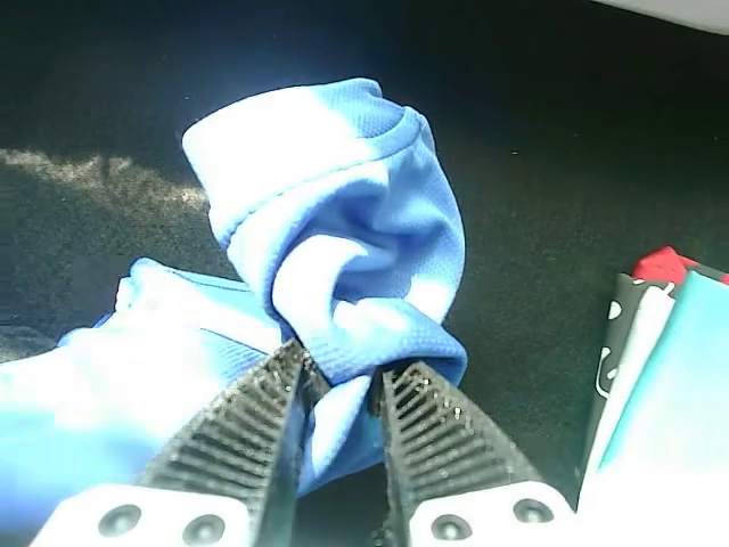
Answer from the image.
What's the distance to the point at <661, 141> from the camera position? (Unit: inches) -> 12.4 in.
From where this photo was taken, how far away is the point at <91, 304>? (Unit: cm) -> 31.6 cm.
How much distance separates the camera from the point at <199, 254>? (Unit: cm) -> 31.7 cm.
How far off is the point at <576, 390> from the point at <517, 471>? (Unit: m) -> 0.226 m.
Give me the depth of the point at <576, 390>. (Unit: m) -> 0.290 m.
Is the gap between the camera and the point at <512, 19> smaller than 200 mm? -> No.
